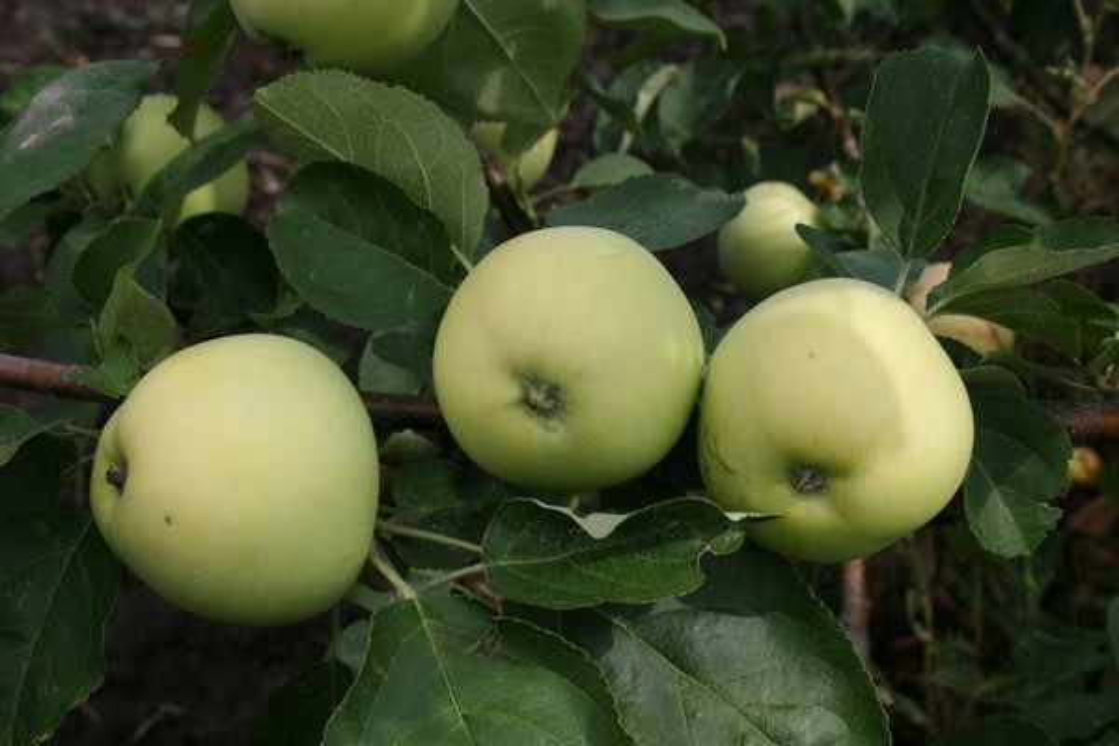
Operator: length the leaf stem located at (426, 536) please
In cm, please. Reply in plain English.
Robot: In real life, the leaf stem located at (426, 536) is about 2.7 centimeters long.
Operator: What's the grasp width for the green apple located at (239, 480)? In cm, please. Reply in plain English.
Robot: Width-wise, the green apple located at (239, 480) comes in at 6.9 centimeters.
Operator: How wide is the leaf stem located at (426, 536), so I know how far to open the claw? In cm, please. Reply in plain English.
Robot: The leaf stem located at (426, 536) measures 0.2 centimeters across.
